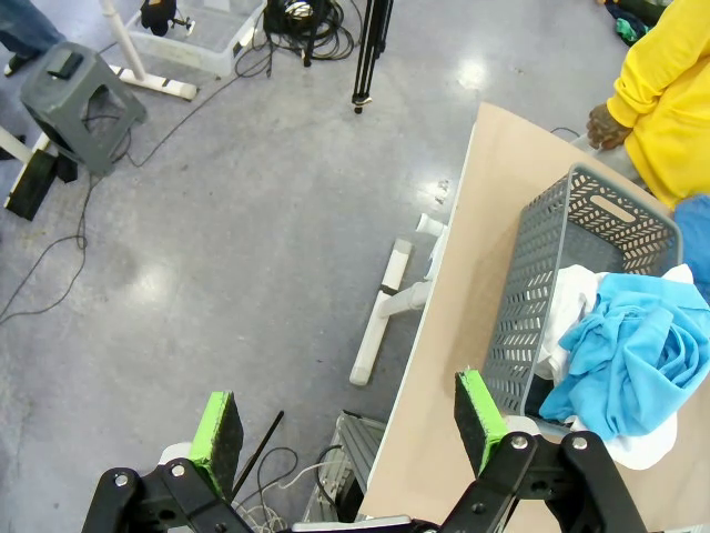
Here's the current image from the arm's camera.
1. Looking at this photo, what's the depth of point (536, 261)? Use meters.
Around 0.429 meters.
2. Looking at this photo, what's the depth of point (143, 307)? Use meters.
Around 1.267 meters.
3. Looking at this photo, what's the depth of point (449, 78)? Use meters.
Around 1.576 meters.
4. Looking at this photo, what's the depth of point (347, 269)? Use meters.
Around 1.378 meters.
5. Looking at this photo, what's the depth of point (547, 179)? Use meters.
Around 0.541 meters.
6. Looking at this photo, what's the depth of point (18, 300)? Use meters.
Around 1.193 meters.
